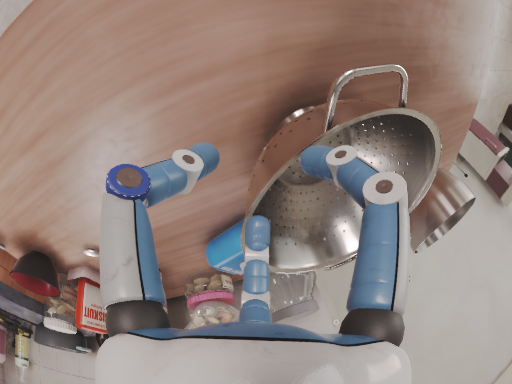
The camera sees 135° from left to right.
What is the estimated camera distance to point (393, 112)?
0.124 meters

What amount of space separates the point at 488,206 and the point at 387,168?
7.689ft

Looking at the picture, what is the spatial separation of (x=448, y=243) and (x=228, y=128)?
1.955m

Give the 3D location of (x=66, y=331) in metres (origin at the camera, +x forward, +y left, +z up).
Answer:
(0.310, 0.467, -0.344)

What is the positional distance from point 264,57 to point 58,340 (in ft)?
2.768

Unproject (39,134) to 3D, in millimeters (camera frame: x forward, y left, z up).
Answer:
(159, 256, 68)

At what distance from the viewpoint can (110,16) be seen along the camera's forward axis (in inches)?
4.55

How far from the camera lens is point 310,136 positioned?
139 millimetres

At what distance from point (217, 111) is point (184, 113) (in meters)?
0.036

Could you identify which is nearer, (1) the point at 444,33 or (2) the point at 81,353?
(1) the point at 444,33

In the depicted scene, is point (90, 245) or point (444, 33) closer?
point (444, 33)

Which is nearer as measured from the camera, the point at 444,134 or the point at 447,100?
the point at 447,100

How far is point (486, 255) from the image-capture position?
103.9 centimetres

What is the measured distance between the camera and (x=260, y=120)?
0.243 m

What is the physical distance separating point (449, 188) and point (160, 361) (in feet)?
1.609

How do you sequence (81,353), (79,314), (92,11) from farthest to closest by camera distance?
1. (81,353)
2. (79,314)
3. (92,11)

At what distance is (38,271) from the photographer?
25.2 cm

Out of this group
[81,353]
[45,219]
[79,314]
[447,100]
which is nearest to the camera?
[45,219]

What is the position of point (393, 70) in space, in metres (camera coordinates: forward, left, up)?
(0.098, -0.083, 0.073)

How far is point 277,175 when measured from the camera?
141mm

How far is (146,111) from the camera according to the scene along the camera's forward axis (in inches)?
7.74

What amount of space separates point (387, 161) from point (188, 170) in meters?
0.269

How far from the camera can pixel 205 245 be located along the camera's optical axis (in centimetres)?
40.5
